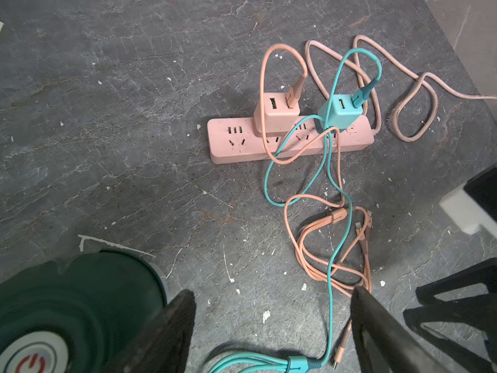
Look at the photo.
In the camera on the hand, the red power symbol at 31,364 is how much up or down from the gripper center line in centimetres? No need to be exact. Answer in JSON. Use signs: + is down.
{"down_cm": 2}
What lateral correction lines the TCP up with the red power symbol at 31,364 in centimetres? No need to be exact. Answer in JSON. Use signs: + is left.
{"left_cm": 10}
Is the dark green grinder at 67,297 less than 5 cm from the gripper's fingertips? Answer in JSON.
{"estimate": false}
